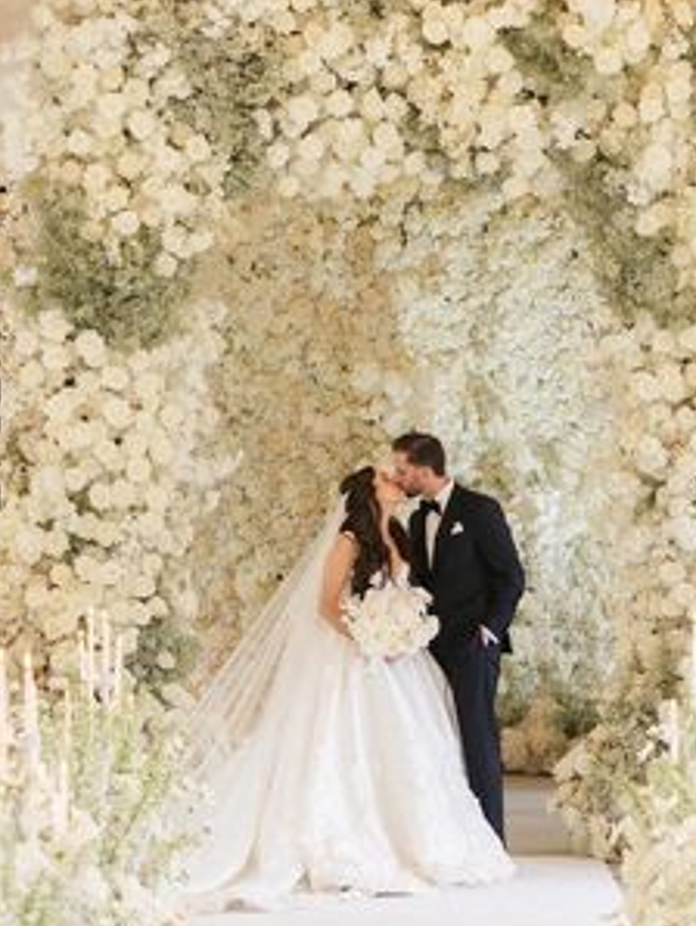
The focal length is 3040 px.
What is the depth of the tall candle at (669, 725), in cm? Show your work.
Endpoints: (670, 697), (673, 761)
Real span ≈ 21.2 cm
Span in the image = √((673 - 670)² + (761 - 697)²) = 64 px
Depth = focal length × real span / span in the image = 3040 × 21.2 / 64 = 1007.0 cm
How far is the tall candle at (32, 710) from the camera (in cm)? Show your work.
Endpoints: (31, 656), (31, 765)
Real span ≈ 28.8 cm
Span in the image = 765 - 656 = 109 px
Depth = focal length × real span / span in the image = 3040 × 28.8 / 109 = 803.2 cm
